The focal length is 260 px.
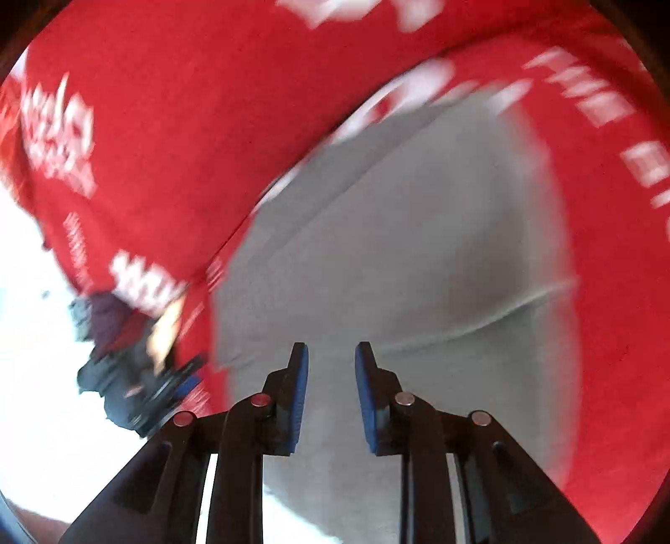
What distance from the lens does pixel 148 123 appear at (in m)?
0.207

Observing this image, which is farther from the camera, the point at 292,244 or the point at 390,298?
the point at 292,244

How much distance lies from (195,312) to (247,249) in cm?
31.9

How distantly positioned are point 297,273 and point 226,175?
180 millimetres

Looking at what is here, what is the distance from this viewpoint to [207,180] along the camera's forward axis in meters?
0.306

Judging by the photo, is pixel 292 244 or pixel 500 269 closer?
pixel 500 269

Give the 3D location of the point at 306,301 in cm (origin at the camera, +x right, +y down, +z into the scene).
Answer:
(-2.2, 1.5, 24.1)

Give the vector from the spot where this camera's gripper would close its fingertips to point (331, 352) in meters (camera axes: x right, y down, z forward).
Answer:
(0.000, 0.019, 0.078)

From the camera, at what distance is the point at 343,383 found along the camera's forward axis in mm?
194

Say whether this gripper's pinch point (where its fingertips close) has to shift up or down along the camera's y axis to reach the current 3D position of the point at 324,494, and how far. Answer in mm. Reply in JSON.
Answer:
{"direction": "down", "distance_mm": 165}

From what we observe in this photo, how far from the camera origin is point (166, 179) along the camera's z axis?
0.290m

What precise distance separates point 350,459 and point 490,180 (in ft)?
0.756

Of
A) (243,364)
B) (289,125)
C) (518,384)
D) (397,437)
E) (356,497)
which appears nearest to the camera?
(397,437)

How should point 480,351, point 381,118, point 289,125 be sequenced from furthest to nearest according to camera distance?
point 289,125 → point 381,118 → point 480,351

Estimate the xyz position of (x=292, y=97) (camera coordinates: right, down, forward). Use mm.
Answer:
(-38, -196, 214)

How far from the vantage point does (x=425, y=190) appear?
16.5 cm

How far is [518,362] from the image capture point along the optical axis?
0.348ft

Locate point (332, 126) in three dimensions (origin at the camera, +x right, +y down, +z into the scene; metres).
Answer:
(0.003, -0.192, 0.268)

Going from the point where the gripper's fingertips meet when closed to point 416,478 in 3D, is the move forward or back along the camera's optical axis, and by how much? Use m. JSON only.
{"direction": "back", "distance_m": 0.085}

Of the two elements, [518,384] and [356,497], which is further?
[356,497]

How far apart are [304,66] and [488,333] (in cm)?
26.7

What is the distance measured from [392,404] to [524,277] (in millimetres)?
105

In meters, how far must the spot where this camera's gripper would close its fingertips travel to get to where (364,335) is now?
0.062

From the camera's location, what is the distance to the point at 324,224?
0.240 m

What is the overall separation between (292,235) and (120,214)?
14.50 inches

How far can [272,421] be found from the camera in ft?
0.228

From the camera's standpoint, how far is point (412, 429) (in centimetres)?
5.9
